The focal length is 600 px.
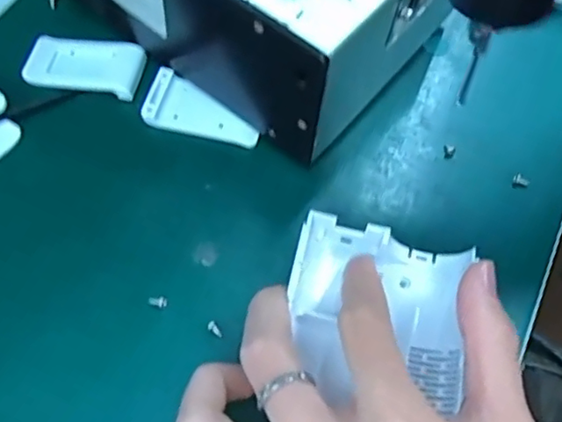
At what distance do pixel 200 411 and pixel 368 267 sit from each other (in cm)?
8.1

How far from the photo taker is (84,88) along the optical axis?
0.288m

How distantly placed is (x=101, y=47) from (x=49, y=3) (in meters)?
0.047

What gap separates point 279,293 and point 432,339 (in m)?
0.062

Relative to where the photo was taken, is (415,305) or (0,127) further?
(0,127)

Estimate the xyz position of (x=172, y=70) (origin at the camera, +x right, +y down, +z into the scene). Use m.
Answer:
(-0.052, -0.068, 0.288)

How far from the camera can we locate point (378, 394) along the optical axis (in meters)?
0.173

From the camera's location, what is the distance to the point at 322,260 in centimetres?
24.1

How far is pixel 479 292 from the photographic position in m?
0.211

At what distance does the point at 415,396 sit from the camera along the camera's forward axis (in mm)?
177

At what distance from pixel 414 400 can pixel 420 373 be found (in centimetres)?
5.2

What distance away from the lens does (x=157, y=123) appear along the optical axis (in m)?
0.281

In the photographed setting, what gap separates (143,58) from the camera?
0.956ft

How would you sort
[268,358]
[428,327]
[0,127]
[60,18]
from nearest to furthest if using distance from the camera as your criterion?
[268,358], [428,327], [0,127], [60,18]

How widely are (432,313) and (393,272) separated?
0.073ft

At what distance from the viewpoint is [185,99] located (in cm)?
28.7

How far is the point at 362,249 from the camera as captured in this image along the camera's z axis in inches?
9.69

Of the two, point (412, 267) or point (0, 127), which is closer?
point (412, 267)

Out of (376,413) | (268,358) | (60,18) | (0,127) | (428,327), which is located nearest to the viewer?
(376,413)

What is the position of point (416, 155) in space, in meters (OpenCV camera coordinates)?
(0.065, -0.027, 0.285)

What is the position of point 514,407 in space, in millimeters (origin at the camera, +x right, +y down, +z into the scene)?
(74, 63, 190)

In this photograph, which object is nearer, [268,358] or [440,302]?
[268,358]
